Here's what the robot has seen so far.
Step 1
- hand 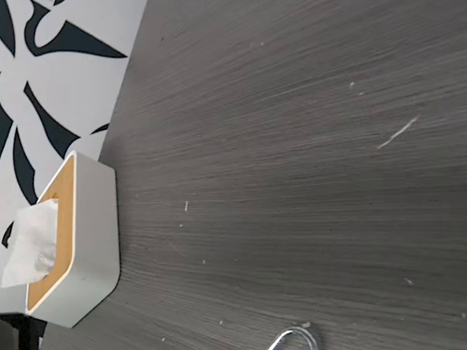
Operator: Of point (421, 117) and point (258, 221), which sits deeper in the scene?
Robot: Between point (258, 221) and point (421, 117), the one that lies farther from the camera is point (258, 221).
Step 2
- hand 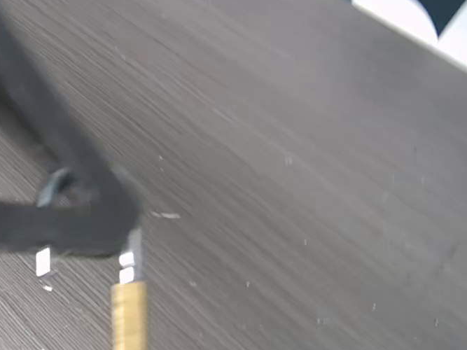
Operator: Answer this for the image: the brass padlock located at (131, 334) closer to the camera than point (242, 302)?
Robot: yes
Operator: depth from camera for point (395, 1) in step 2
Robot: The range from the camera to point (395, 1) in step 2 is 0.640 m.
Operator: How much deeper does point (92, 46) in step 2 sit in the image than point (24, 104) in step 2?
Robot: The difference in camera distance, point (92, 46) in step 2 minus point (24, 104) in step 2, is 0.383 m.
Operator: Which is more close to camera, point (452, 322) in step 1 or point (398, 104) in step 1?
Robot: Of point (452, 322) in step 1 and point (398, 104) in step 1, the one in front from the camera's view is point (452, 322) in step 1.
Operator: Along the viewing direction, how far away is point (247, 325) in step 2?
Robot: Point (247, 325) in step 2 sits 0.368 m from the camera.
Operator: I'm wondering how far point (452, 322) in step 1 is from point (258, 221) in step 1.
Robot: Point (258, 221) in step 1 and point (452, 322) in step 1 sit about 0.148 m from each other.
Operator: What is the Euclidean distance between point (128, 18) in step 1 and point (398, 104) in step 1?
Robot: Going straight from point (128, 18) in step 1 to point (398, 104) in step 1 covers 0.555 m.
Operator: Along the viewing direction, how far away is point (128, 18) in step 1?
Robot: The camera sees point (128, 18) in step 1 at a depth of 0.789 m.
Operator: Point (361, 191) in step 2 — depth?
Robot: Point (361, 191) in step 2 appears at a camera distance of 0.469 m.
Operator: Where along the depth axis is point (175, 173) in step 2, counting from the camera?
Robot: Along the camera's viewing axis, point (175, 173) in step 2 is 0.430 m out.
